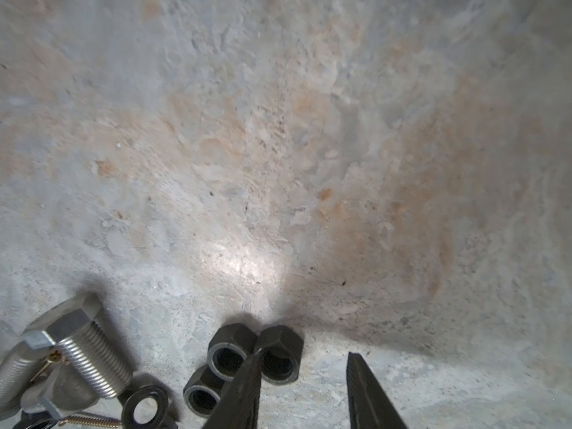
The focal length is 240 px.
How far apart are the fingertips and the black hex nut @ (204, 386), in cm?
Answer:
5.3 cm
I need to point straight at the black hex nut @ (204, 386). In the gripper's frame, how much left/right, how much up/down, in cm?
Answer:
left: 4.6 cm, down: 2.5 cm
